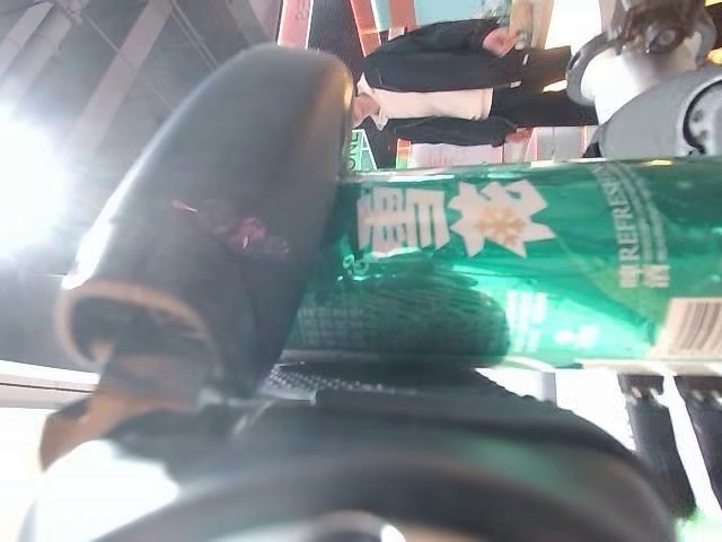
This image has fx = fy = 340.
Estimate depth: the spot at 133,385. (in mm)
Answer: 48 millimeters
